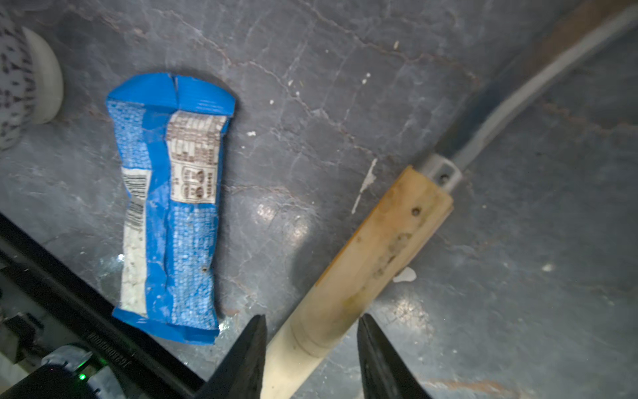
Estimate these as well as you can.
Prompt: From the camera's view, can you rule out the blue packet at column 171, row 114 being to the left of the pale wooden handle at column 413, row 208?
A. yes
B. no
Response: B. no

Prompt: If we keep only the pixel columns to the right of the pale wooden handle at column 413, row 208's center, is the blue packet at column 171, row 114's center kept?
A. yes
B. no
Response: B. no

